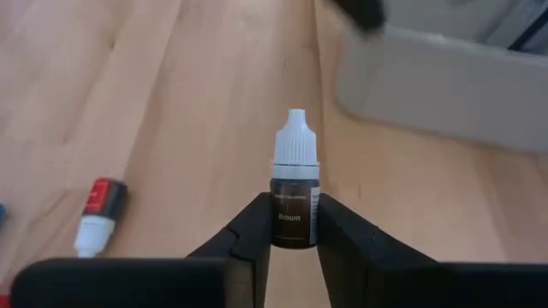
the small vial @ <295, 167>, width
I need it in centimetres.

1.6 cm

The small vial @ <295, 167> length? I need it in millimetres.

49 mm

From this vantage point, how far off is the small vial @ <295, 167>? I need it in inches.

3.7 in

